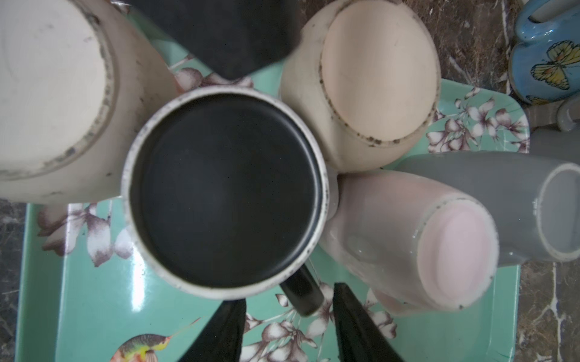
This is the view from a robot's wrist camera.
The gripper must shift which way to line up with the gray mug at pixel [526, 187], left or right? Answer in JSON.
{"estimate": "right"}
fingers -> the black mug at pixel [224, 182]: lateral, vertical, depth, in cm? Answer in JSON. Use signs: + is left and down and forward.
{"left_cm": 2.6, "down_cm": -5.0, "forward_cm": 0.9}
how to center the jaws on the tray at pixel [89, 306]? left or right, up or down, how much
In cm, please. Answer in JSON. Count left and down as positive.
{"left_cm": 15.1, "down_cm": 5.9}
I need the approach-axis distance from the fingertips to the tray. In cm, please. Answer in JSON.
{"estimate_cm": 3.3}
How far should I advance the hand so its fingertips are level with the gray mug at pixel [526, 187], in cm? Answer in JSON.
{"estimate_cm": 4.0}
